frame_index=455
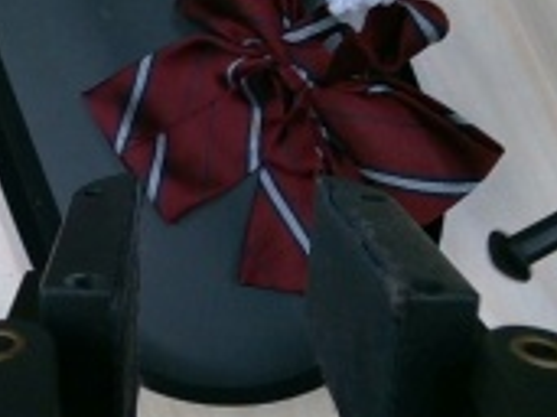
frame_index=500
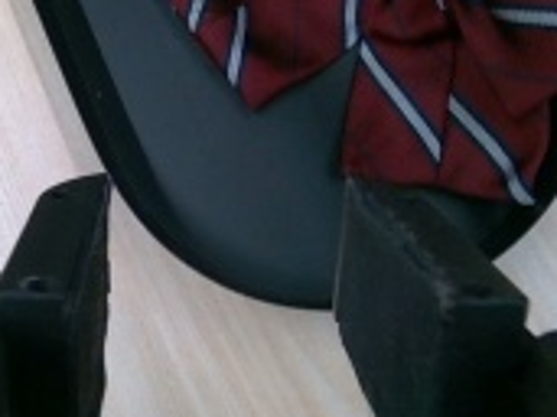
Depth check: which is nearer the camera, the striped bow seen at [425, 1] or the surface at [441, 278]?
That would be the surface at [441, 278].
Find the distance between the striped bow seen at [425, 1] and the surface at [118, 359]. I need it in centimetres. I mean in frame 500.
I get 15 cm.
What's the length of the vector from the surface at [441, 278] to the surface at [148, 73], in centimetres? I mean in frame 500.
~18 cm
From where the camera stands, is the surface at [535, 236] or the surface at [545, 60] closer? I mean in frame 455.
The surface at [535, 236], I think.
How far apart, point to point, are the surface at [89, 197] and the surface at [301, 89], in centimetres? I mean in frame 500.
About 16 cm.
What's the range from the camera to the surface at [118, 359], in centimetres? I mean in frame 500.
Estimated at 24 cm.
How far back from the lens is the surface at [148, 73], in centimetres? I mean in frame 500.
The depth is 24 cm.
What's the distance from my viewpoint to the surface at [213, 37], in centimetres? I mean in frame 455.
It's about 27 cm away.
